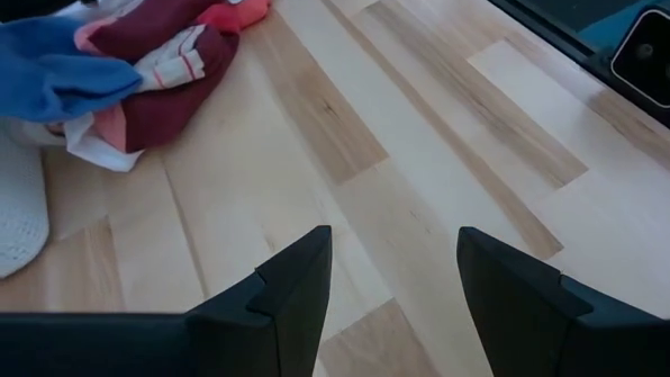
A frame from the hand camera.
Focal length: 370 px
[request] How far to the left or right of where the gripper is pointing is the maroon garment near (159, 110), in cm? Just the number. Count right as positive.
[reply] -15.2
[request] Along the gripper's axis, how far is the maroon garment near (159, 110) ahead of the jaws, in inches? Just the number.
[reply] 6.0
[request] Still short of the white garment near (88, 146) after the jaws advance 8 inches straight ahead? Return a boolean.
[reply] False
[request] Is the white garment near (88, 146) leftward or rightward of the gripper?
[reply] left
